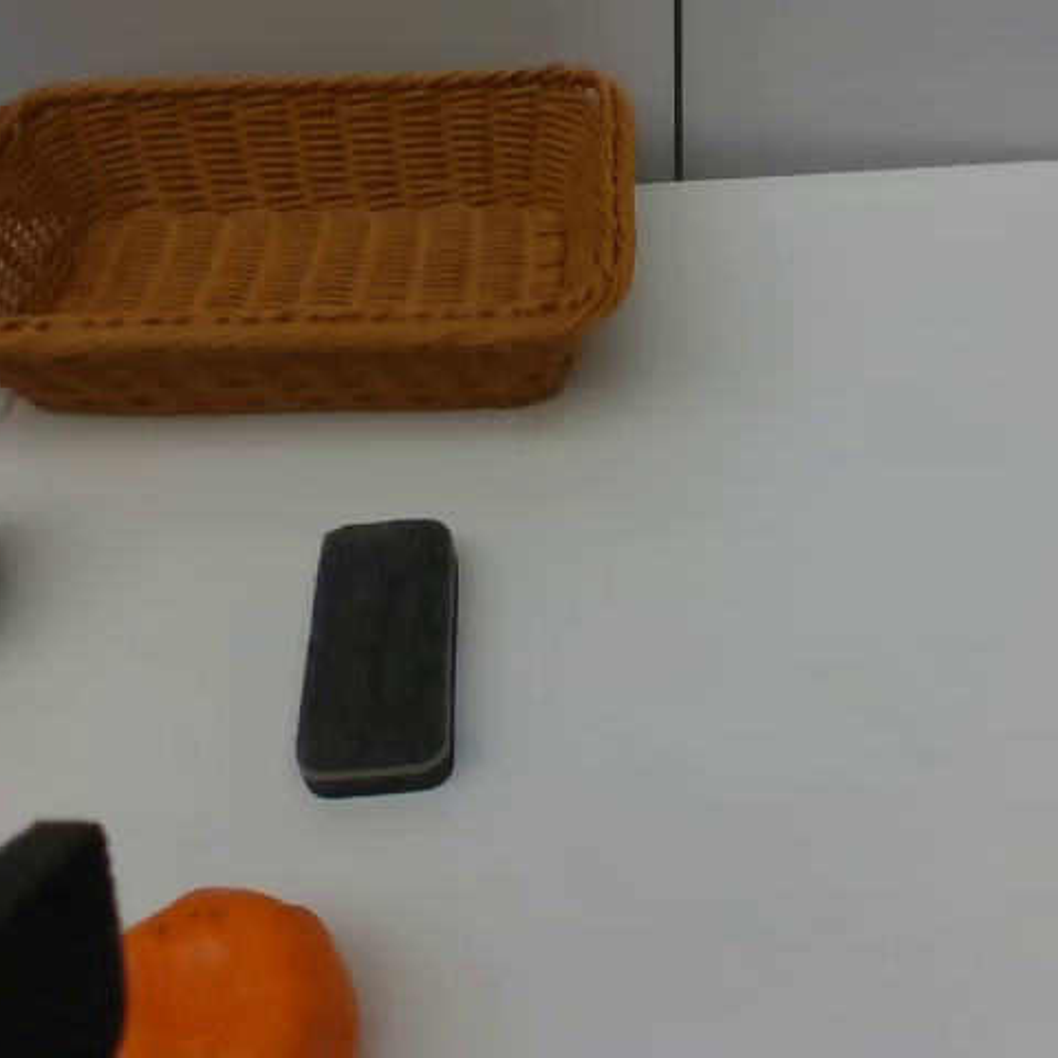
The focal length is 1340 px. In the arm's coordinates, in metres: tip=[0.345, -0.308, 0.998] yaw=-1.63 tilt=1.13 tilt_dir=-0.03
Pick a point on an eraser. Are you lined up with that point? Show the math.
Eraser: at (380, 653)
Where the gripper would land if lowered straight down: below the image
Gap right in the image ≈ -0.079 m
Gap up in the image ≈ 0.215 m
Image right, in the arm's axes = (cos(yaw), sin(yaw)) = (cos(-1.63), sin(-1.63)) = (-0.059, -0.998)
Image up, in the arm's axes = (-sin(yaw), cos(yaw)) = (0.998, -0.059)
Move = gap right × image right + gap up × image up = -0.079 × (-0.059, -0.998) + 0.215 × (0.998, -0.059) = (0.219, 0.066) m
New position = tip + move = (0.345, -0.308) + (0.219, 0.066) = (0.564, -0.242) m
Length of the move = √(0.219² + 0.066²) = 0.229 m
Lined up (within 0.02 m)? 0.229 ≥ 0.02, so no
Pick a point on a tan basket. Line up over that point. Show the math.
Tan basket: at (276, 364)
Where the gripper would land if lowered straight down: below the image
Gap right in the image ≈ -0.124 m
Gap up in the image ≈ 0.339 m
Image right, in the arm's axes = (cos(yaw), sin(yaw)) = (cos(-1.63), sin(-1.63)) = (-0.059, -0.998)
Image up, in the arm's axes = (-sin(yaw), cos(yaw)) = (0.998, -0.059)
Move = gap right × image right + gap up × image up = -0.124 × (-0.059, -0.998) + 0.339 × (0.998, -0.059) = (0.346, 0.104) m
New position = tip + move = (0.345, -0.308) + (0.346, 0.104) = (0.691, -0.204) m
Length of the move = √(0.346² + 0.104²) = 0.361 m
Lined up before the move (within 0.02 m)? 0.361 ≥ 0.02, so no
